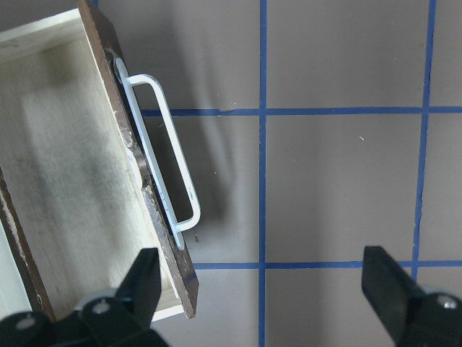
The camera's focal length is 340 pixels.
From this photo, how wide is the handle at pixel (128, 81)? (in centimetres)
3.8 cm

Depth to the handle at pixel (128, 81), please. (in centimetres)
33.3 cm

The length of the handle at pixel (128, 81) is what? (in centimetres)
16.4 cm

